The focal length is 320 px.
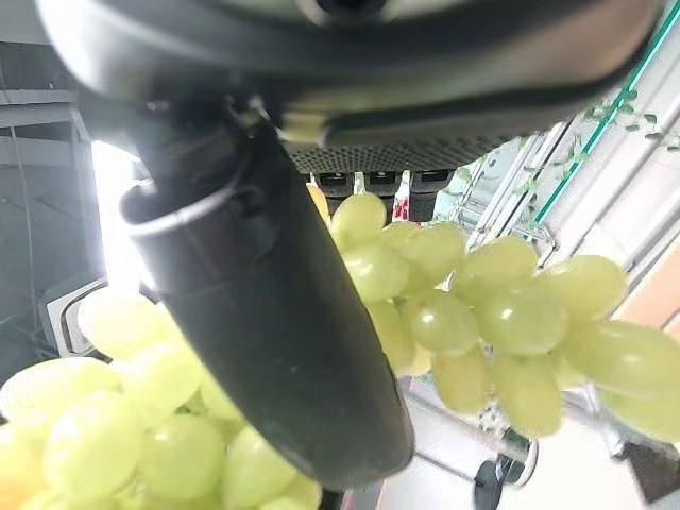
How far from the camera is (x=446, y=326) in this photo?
102 millimetres

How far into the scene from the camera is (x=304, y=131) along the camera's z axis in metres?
0.062

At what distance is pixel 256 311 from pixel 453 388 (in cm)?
8.2

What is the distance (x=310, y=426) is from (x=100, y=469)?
5.9cm

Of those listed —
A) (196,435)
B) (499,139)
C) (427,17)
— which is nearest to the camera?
(427,17)

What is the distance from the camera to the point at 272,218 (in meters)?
0.059

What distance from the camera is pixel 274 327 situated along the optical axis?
66 millimetres

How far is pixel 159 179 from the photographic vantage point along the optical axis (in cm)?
5.6

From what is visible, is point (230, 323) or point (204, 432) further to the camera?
point (204, 432)

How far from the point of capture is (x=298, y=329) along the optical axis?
6.7 cm

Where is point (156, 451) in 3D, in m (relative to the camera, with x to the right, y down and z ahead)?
(-0.052, 0.054, 0.091)

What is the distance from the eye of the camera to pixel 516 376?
104 mm

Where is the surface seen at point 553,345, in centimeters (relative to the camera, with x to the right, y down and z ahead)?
(6.3, 2.5, 9.6)

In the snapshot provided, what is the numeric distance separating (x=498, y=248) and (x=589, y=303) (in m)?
0.030

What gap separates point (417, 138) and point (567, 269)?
0.245ft

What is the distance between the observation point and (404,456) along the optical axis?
0.296 ft

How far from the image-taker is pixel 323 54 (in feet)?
0.156

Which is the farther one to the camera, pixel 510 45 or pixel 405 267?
pixel 405 267

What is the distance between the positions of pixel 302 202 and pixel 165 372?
2.94 inches

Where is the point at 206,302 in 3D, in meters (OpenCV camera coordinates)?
(-0.026, 0.007, 0.062)

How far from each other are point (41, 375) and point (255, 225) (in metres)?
0.101

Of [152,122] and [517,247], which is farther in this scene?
[517,247]

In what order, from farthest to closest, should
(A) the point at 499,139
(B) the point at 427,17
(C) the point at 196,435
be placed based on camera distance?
(C) the point at 196,435
(A) the point at 499,139
(B) the point at 427,17
